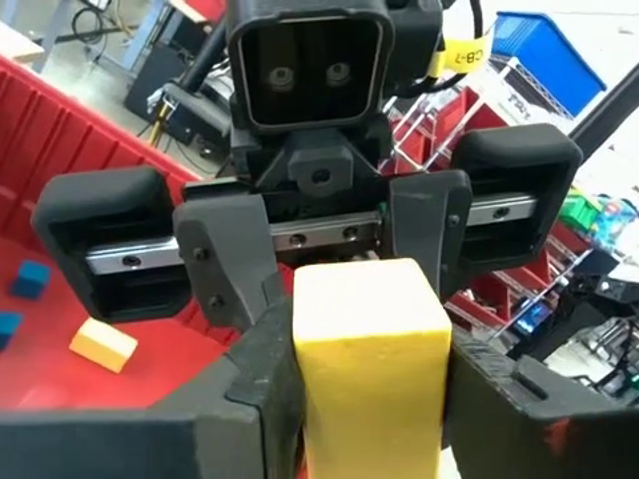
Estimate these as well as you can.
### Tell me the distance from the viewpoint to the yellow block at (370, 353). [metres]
0.082

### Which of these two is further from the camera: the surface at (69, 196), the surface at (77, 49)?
surface at (77, 49)

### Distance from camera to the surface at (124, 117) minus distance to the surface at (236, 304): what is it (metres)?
2.943

